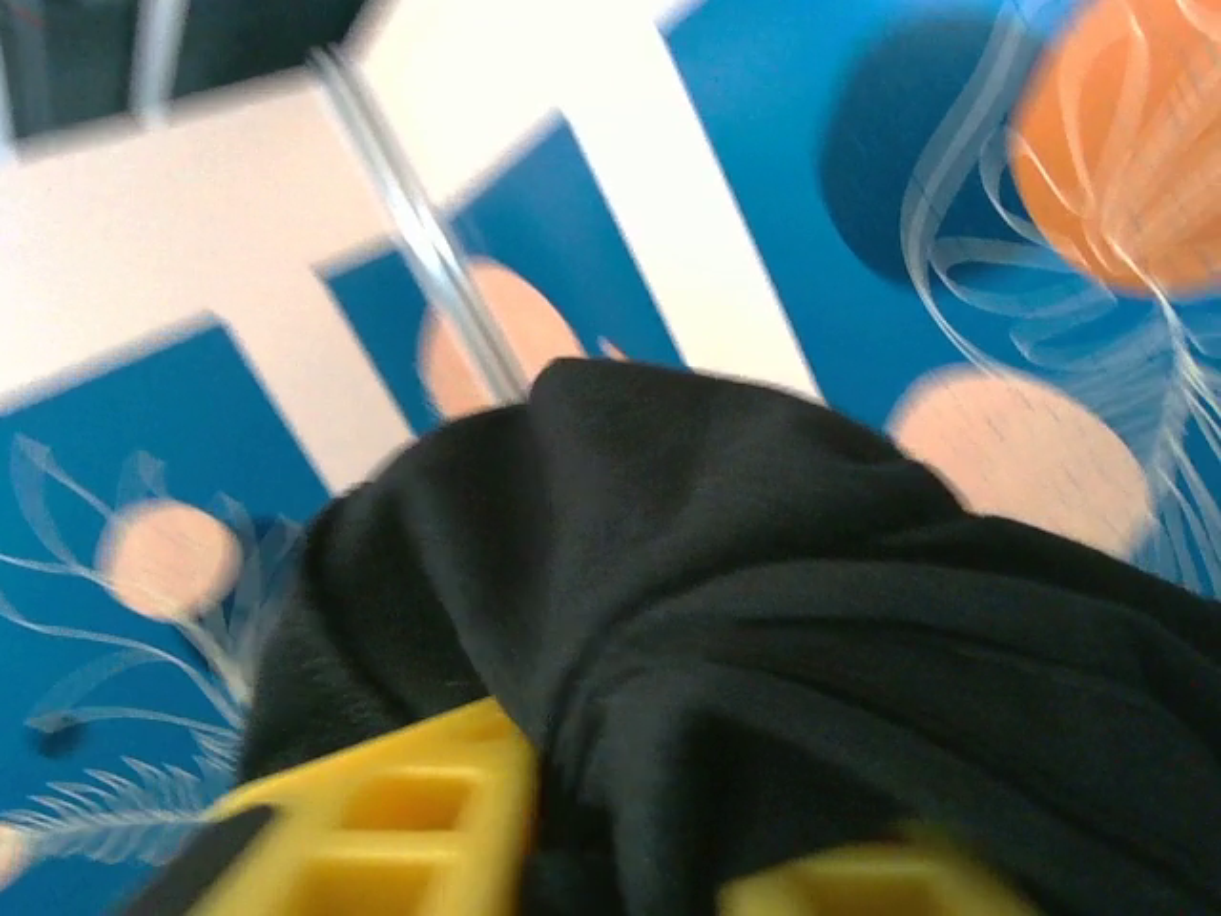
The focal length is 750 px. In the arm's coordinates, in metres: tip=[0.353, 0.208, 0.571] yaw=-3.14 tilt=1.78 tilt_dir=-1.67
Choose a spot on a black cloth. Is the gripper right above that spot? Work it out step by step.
Black cloth: at (760, 649)
Going straight down, the gripper lands at: (617, 726)
Error right in the picture ≈ 0.022 m
Error up in the picture ≈ -0.018 m (measured in the arm's xy plane; from this camera angle, the point appears above the landing spot)
Picture right, in the arm's axes = (cos(yaw), sin(yaw)) = (cos(-3.14), sin(-3.14)) = (-1.000, -0.002)
Picture up, in the arm's axes = (-sin(yaw), cos(yaw)) = (0.002, -1.000)
Move = error right * picture right + error up * picture up = 0.022 * (-1.000, -0.002) + (-0.018) * (0.002, -1.000) = (-0.022, 0.018) m
New position = tip + move = (0.353, 0.208) + (-0.022, 0.018) = (0.331, 0.226) m
Length of the move = sqrt((-0.022)^2 + 0.018^2) = 0.028 m
Lined up (within 0.02 m)? 0.028 >= 0.02, so no
